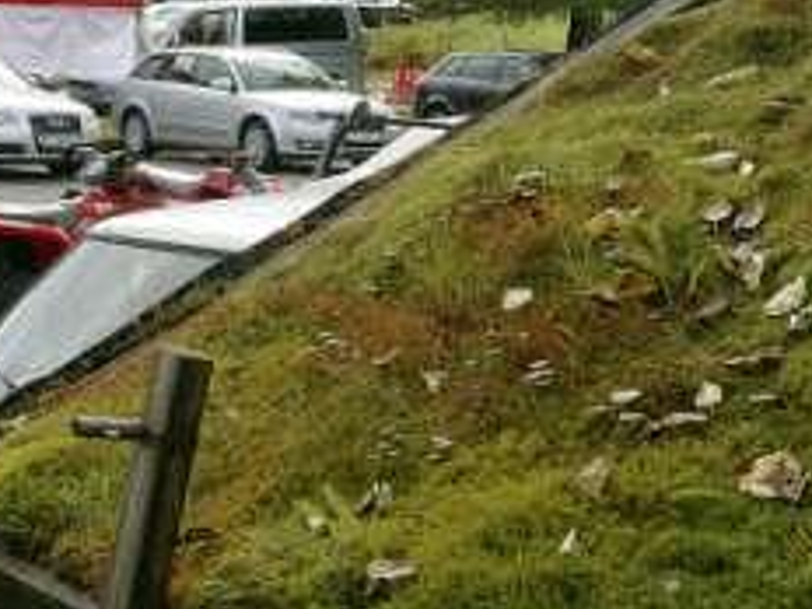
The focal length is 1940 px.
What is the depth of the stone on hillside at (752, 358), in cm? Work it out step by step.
Edges: (722, 367), (785, 354)
True size ≈ 8.0 cm
Size in pixels = √((785 - 722)² + (367 - 354)²) = 64 px
Depth = focal length · true size / size in pixels = 1940 · 8.0 / 64 = 242.5 cm
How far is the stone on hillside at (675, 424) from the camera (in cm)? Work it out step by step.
Edges: (650, 426), (709, 417)
True size ≈ 7.3 cm
Size in pixels = √((709 - 650)² + (426 - 417)²) = 60 px
Depth = focal length · true size / size in pixels = 1940 · 7.3 / 60 = 236.0 cm
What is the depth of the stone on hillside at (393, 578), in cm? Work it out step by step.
Edges: (363, 576), (417, 571)
True size ≈ 6.5 cm
Size in pixels = √((417 - 363)² + (576 - 571)²) = 54 px
Depth = focal length · true size / size in pixels = 1940 · 6.5 / 54 = 233.5 cm
